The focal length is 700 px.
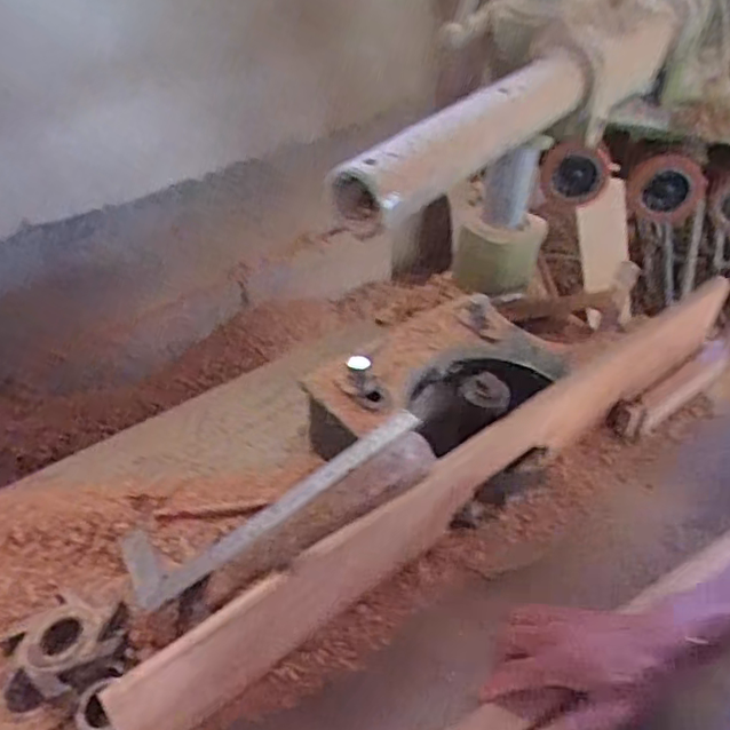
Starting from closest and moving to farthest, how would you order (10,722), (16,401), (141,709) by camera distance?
(141,709), (10,722), (16,401)

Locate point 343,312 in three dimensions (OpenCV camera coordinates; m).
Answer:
(-0.050, -0.124, 1.664)

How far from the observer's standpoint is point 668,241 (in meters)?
1.862

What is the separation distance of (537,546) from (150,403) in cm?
99.7

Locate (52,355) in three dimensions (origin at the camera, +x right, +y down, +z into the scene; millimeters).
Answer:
(-604, -19, 1349)

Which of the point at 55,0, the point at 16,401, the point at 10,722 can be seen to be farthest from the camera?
the point at 16,401

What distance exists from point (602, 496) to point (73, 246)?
3.279 feet

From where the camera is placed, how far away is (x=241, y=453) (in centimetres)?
80.9

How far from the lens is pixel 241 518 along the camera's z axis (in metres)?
0.733

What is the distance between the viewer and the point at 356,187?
512mm

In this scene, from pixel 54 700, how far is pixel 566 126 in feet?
2.339

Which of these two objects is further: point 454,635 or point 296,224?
point 296,224

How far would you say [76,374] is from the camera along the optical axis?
139.0 cm

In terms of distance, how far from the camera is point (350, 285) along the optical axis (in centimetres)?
167.6

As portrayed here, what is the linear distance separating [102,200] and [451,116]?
0.856 m

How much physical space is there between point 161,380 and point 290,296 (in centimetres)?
34.1

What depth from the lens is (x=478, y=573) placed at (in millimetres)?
697

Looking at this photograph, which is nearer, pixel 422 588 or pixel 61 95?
pixel 422 588

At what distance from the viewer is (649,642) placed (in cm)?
53.4

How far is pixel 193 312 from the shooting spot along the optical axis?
4.923 ft

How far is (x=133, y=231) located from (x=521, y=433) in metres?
0.916

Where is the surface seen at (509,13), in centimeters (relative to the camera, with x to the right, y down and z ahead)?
(14.2, -34.6, 68.8)

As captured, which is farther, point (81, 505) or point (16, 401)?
point (16, 401)
